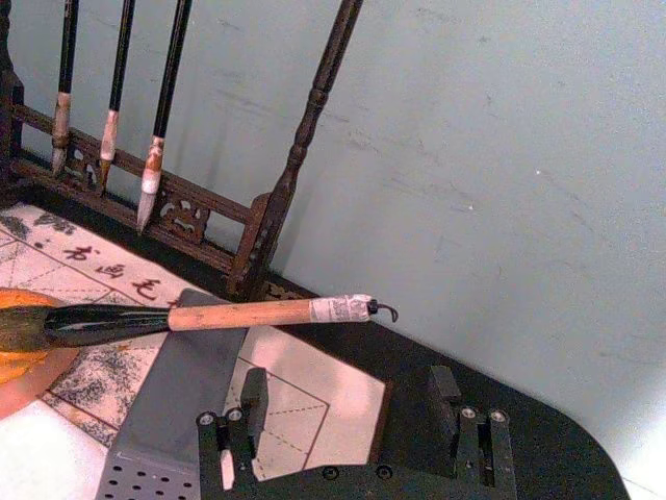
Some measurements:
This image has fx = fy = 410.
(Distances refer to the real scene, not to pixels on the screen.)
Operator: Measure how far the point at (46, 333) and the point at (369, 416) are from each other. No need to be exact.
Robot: About 0.23 m
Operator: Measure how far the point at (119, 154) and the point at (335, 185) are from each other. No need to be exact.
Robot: About 0.20 m
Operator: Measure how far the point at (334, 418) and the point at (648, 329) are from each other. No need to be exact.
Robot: About 0.31 m
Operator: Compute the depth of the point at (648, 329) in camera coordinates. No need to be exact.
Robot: About 0.38 m
